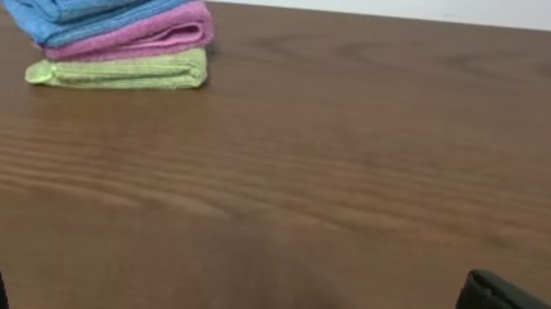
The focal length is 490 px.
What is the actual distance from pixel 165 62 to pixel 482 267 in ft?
0.941

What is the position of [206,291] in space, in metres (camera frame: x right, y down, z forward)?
(-0.039, 0.075, 0.276)

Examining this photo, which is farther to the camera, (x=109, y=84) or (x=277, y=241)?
(x=109, y=84)

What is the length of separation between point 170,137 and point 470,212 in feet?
0.722

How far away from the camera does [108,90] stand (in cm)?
42.0

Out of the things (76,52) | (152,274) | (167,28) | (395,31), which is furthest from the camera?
(395,31)

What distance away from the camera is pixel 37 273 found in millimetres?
271

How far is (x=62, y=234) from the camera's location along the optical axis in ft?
0.966

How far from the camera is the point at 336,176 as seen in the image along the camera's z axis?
36.2 centimetres

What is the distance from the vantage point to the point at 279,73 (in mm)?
472

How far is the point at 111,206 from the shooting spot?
12.46 inches

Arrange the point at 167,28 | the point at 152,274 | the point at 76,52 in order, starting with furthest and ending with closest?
the point at 167,28, the point at 76,52, the point at 152,274

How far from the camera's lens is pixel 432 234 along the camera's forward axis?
328 millimetres

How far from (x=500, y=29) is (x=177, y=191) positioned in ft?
1.499

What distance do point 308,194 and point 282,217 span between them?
0.096 ft

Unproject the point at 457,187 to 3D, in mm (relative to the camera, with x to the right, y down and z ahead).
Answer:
(129, 22, 367)

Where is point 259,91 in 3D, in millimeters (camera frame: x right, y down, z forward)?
(-15, -57, 441)

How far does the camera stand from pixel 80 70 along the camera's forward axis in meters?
0.403

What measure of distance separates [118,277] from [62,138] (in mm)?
142

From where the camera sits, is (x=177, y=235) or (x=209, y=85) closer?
(x=177, y=235)

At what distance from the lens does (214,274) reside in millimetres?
285

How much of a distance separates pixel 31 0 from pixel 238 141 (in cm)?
20.5

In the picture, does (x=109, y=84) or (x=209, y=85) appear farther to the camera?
(x=209, y=85)
